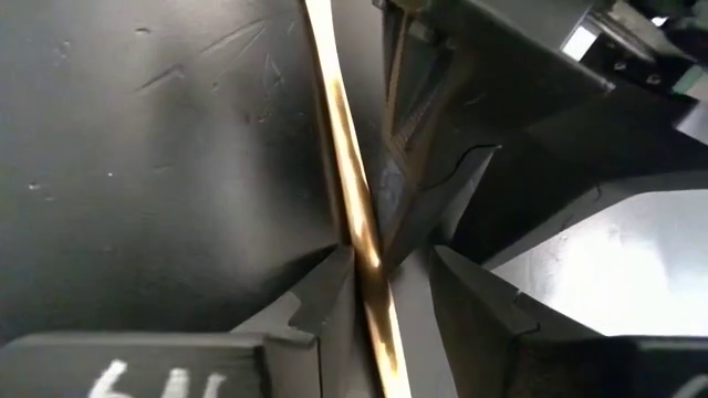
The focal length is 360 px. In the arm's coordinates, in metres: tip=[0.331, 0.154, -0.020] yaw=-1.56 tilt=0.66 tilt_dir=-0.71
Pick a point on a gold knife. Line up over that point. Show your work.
Gold knife: pixel (353, 210)
Spot straight below the gripper: (391, 261)
Gap right in the image ≈ -0.011 m
Gap up in the image ≈ 0.015 m
Image right, in the arm's axes = (cos(yaw), sin(yaw)) = (cos(-1.56), sin(-1.56)) = (0.011, -1.000)
Image up, in the arm's axes = (-sin(yaw), cos(yaw)) = (1.000, 0.011)
Move = gap right * image right + gap up * image up = -0.011 * (0.011, -1.000) + 0.015 * (1.000, 0.011) = (0.015, 0.011) m
New position = tip + move = (0.331, 0.154) + (0.015, 0.011) = (0.346, 0.165) m
Length of the move = sqrt(0.015^2 + 0.011^2) = 0.019 m
Lined up before the move (within 0.02 m)? 0.019 < 0.02, so yes
